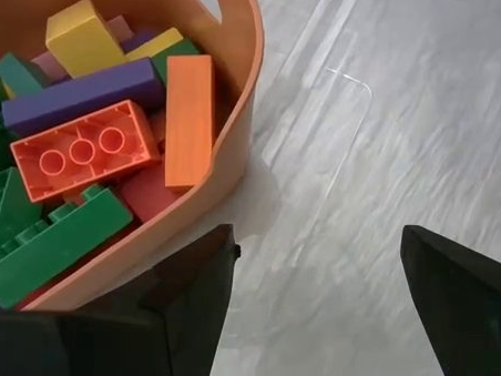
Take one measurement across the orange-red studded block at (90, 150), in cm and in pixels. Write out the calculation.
Real size ≈ 6.6 cm
Edges: (22, 176), (149, 128)
Apparent size = √((149 - 22)² + (176 - 128)²) = 136 px
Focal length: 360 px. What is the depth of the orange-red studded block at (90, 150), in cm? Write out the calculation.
Distance from the camera = focal length × real size / apparent size = 360 × 6.6 / 136 = 17.5 cm
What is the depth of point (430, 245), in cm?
8.7
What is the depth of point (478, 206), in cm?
22.8
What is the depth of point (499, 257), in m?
0.22
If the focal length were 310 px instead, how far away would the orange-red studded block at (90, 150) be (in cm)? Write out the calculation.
Distance from the camera = focal length × real size / apparent size = 310 × 6.6 / 136 = 15.0 cm
